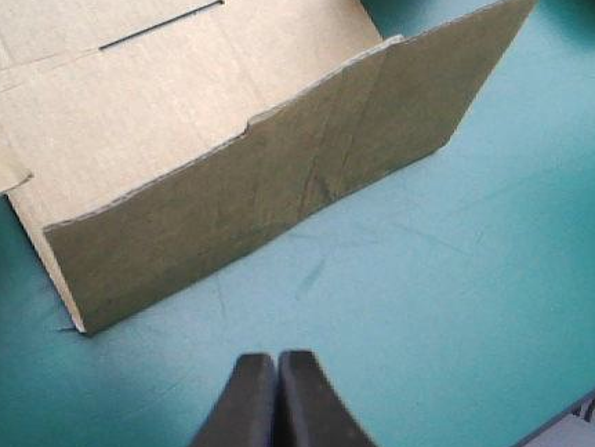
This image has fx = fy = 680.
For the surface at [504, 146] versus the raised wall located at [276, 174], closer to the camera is the raised wall located at [276, 174].
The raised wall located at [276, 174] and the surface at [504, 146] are fourteen centimetres apart.
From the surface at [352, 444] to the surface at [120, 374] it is nineteen centimetres.
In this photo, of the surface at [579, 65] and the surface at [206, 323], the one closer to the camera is the surface at [206, 323].
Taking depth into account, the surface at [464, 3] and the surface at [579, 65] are six centimetres apart.
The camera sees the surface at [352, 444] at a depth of nine centimetres.
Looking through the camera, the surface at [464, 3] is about thirty-three centimetres away.
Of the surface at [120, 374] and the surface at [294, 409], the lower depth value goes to the surface at [294, 409].
